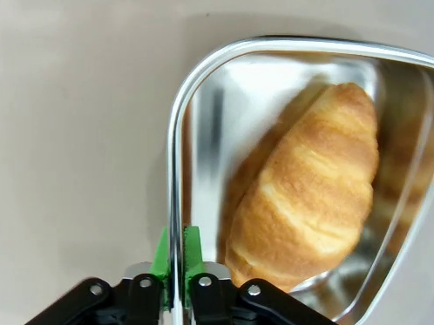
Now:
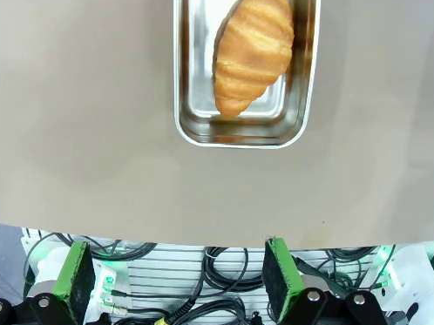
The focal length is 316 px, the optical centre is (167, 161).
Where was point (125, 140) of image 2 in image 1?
hidden
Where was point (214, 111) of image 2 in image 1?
hidden
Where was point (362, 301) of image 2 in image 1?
on the gripper
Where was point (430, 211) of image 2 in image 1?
out of view
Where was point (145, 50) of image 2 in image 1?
[103, 214]
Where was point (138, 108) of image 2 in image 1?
hidden
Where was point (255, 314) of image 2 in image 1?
out of view
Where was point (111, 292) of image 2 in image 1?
out of view
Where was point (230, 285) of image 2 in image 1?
out of view
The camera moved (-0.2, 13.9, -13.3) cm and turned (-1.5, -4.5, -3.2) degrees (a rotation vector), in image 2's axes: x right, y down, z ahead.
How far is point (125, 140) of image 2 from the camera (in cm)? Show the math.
Match in image 1: hidden, so can't triangulate
Depth by eye: about 36.5 cm
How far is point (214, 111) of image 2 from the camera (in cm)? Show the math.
Match in image 1: hidden, so can't triangulate
Depth by eye: about 33.8 cm
